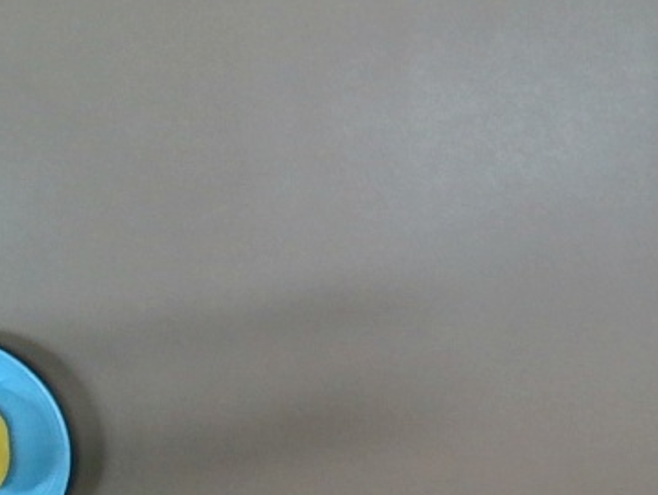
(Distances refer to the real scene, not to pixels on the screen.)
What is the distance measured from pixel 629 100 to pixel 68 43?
44.9 cm

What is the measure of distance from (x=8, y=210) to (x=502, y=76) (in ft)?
1.361

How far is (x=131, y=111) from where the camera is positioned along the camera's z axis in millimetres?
607

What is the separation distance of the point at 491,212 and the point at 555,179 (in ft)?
0.196

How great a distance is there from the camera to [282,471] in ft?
2.008

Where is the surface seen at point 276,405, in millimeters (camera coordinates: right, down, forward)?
(-44, 135, 609)

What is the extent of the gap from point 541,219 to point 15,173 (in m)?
0.428

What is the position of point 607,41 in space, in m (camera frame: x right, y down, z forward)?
(0.224, -0.167, 0.562)

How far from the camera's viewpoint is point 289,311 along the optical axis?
60.3cm

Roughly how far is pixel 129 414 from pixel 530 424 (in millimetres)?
342

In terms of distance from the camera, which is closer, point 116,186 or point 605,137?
point 605,137

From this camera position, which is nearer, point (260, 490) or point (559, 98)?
point (559, 98)

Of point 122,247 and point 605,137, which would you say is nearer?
point 605,137

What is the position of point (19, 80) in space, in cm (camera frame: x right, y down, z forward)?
(-24.1, -13.0, 61.4)

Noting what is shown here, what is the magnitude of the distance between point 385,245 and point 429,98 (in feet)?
0.406

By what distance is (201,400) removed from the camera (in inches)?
24.26

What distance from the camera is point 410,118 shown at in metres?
0.583

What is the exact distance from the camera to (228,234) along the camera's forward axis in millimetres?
605

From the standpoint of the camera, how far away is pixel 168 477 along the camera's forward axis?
0.623 meters

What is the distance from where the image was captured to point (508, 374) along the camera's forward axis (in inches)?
23.09

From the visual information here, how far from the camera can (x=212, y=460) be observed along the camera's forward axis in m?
0.618
